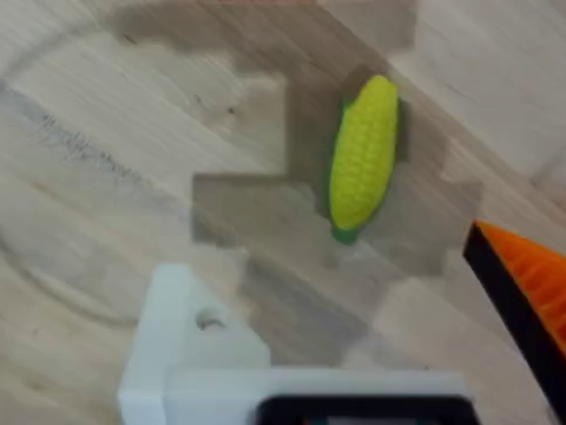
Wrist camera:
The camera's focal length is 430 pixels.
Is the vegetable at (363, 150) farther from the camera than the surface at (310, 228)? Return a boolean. false
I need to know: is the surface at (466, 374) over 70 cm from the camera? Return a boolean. false
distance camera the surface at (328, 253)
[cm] 28.3 cm
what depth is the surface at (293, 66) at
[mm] 249 mm
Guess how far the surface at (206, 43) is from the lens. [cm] 24.3 cm
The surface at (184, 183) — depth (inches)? 10.4 in
